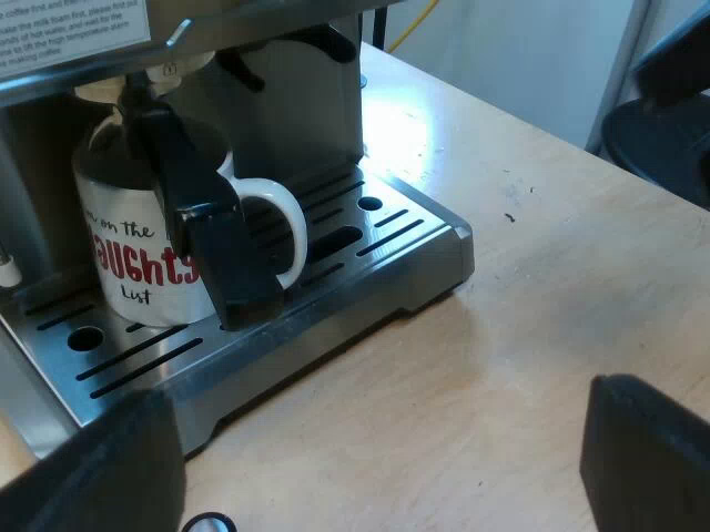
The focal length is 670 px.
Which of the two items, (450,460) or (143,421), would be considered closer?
(143,421)

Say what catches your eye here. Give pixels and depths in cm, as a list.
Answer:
- espresso machine (288,100): 46.7 cm
- white mug (128,261): 35.5 cm

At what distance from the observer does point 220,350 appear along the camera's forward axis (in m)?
0.379

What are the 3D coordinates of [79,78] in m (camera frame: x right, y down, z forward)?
(-0.102, -0.073, 0.243)

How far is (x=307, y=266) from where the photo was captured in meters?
0.439

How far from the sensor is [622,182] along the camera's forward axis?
659mm

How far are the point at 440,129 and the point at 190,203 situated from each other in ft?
1.671

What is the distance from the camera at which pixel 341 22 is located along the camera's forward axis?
452mm

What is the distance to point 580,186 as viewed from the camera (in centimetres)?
64.8

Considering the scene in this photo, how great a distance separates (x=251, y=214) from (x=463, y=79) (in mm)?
1096

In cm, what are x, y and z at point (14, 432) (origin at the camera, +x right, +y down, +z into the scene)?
(-17.8, 7.7, 34.7)

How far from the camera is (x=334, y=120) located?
0.510 m

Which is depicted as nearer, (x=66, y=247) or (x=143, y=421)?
(x=143, y=421)

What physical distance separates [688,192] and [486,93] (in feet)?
1.784

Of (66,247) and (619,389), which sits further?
(66,247)

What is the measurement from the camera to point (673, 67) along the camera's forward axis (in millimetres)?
291

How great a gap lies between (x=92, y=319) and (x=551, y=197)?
0.421 meters

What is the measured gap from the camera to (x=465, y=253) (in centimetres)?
49.1
